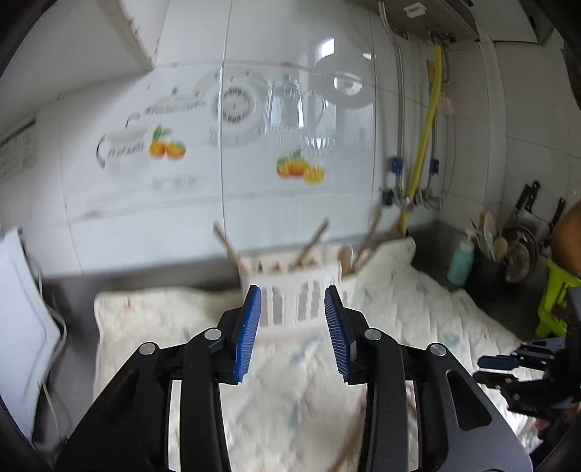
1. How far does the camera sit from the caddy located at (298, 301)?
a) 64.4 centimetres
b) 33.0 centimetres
b)
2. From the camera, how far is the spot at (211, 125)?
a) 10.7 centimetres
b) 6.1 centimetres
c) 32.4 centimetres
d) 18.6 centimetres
c)
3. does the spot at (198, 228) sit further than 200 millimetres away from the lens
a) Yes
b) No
a)
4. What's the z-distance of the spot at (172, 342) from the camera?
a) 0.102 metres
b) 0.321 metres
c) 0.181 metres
b)
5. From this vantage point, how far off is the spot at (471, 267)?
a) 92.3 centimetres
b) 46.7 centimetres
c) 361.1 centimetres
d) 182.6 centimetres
b)
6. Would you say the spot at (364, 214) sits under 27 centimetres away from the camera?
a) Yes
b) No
b)
